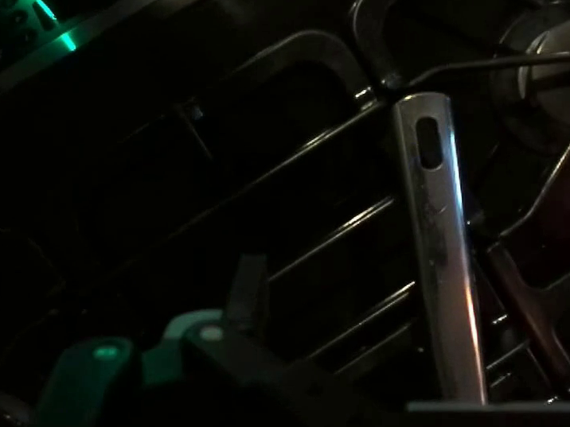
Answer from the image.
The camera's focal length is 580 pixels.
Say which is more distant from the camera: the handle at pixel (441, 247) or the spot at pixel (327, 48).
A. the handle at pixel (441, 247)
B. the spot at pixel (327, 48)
B. the spot at pixel (327, 48)
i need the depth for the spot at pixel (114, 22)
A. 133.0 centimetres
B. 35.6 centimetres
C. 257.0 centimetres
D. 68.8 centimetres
B. 35.6 centimetres
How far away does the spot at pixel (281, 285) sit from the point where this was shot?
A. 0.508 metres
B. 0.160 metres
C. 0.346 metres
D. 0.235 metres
C. 0.346 metres
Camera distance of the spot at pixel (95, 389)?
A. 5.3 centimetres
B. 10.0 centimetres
B. 10.0 centimetres
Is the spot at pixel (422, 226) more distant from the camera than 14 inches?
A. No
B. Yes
A. No
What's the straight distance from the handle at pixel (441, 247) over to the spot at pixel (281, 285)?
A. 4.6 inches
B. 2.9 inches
A. 4.6 inches
